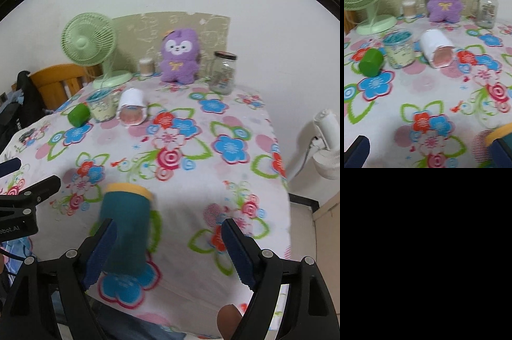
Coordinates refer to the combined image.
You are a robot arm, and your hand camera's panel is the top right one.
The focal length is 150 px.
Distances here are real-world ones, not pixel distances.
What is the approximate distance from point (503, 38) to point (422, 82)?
0.360 metres

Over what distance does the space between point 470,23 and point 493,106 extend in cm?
40.7

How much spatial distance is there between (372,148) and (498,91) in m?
0.264

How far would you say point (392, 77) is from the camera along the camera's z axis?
32.1 centimetres

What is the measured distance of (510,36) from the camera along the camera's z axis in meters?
0.475

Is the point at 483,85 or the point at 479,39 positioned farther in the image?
the point at 479,39

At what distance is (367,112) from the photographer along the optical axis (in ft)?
0.836

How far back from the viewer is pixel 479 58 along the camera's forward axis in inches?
14.24

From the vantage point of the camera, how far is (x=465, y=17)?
58.8 centimetres

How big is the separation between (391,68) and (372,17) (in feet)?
1.020

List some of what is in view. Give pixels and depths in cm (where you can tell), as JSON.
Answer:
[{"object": "glass jar", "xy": [486, 8]}, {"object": "patterned cup", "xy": [399, 50], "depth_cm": 30.1}, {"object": "green cup", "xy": [370, 62], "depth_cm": 29.4}, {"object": "small container", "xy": [409, 8], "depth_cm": 55.4}, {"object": "white cup", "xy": [436, 48], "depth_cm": 29.5}]

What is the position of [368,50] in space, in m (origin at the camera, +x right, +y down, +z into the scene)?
(-0.139, -0.079, 0.317)

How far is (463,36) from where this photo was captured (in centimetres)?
45.5

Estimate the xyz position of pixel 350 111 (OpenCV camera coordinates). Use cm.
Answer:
(-15.4, 5.2, 25.7)

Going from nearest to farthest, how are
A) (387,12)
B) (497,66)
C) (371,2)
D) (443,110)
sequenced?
(443,110), (497,66), (371,2), (387,12)

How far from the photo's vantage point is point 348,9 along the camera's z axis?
1.301 feet

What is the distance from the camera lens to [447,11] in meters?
0.503

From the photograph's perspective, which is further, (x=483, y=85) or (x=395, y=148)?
(x=483, y=85)
